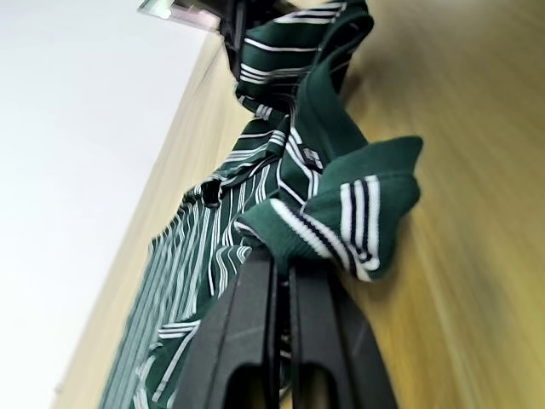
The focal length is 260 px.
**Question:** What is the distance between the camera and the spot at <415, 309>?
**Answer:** 0.099 m.

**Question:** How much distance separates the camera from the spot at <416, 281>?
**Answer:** 0.102 m.

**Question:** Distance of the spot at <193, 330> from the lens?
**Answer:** 0.180 m.

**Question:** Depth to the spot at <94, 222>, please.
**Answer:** 0.672 m.

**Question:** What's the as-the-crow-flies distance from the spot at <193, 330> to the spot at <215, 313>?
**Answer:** 0.135 m.

